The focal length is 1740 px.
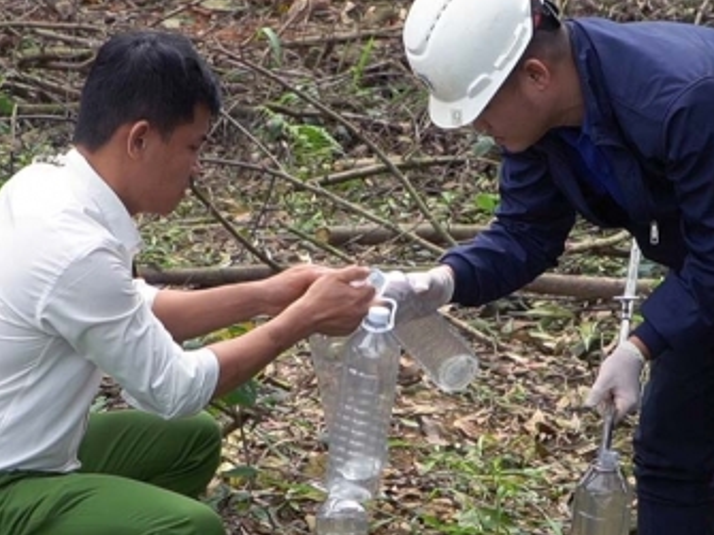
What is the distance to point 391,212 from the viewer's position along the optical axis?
7608 mm

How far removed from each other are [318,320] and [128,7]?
7.68m

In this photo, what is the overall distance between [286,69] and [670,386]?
221 inches

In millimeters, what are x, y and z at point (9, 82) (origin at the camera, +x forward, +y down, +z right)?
(9134, -962, -1802)

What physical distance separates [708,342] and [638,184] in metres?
0.50

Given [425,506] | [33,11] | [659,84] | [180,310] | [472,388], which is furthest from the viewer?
[33,11]

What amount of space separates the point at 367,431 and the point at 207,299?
62 cm

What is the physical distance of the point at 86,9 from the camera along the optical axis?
35.9ft

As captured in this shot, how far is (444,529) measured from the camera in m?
4.89

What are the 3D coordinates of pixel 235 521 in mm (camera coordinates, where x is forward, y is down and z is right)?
(4808, 700, -335)

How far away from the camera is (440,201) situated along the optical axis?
7.74 metres

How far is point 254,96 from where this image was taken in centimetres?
873

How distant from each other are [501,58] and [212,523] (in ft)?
3.91

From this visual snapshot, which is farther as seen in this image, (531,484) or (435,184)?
(435,184)

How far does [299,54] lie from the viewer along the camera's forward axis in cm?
976

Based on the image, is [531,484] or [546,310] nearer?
[531,484]

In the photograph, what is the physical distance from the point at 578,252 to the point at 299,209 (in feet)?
4.46

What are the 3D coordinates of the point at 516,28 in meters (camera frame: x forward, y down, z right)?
(3.53, -0.48, 0.32)

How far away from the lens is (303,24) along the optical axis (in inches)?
401

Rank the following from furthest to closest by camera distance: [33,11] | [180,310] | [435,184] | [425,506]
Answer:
[33,11] > [435,184] > [425,506] > [180,310]

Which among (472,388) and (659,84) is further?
(472,388)

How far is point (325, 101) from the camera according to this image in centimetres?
884

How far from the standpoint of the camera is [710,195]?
343 cm
